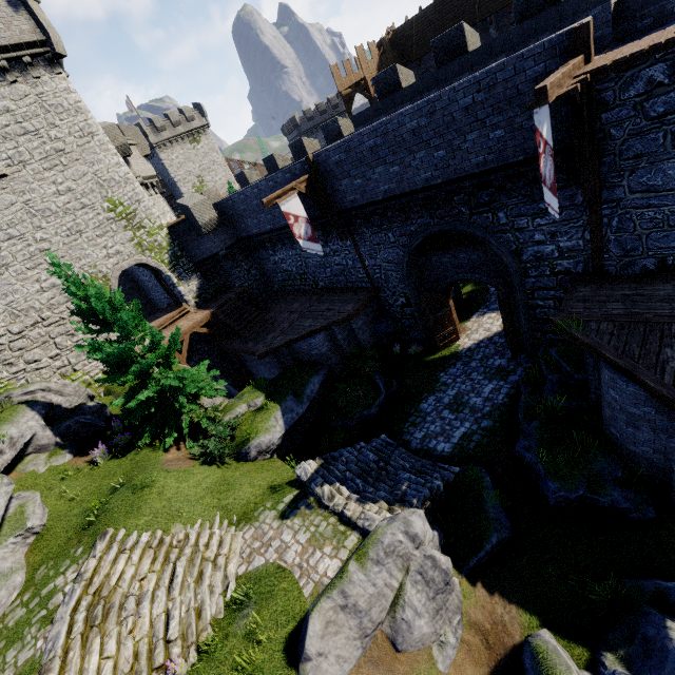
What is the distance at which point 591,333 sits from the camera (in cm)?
946

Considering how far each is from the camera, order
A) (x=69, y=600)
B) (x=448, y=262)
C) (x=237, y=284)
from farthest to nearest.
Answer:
(x=237, y=284) > (x=448, y=262) > (x=69, y=600)

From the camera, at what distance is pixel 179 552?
962 cm

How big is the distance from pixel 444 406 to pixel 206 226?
671 inches

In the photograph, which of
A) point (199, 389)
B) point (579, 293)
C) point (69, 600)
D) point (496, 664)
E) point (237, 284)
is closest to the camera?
point (496, 664)

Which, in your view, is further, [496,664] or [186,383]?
[186,383]

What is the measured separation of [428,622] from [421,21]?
4262cm

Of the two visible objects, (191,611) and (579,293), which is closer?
(191,611)

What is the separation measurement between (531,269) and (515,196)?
2.80 metres

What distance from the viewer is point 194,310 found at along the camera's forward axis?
70.0 feet

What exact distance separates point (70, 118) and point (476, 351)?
23630 millimetres

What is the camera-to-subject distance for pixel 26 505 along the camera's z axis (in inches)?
421

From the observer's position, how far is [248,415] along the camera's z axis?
14.3 metres

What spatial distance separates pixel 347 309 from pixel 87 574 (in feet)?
43.7

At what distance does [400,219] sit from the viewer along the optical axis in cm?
1469

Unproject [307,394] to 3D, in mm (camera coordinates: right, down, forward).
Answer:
(-1356, 2593, 15227)

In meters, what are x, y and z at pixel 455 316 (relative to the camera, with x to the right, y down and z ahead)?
(6.21, -1.09, 17.83)

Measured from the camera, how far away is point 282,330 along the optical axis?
18484mm

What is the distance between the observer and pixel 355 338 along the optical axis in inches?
711

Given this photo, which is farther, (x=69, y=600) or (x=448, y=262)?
(x=448, y=262)

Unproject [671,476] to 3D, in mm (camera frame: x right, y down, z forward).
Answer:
(8739, 3631, 8836)

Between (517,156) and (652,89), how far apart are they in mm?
3025

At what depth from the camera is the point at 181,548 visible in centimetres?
976
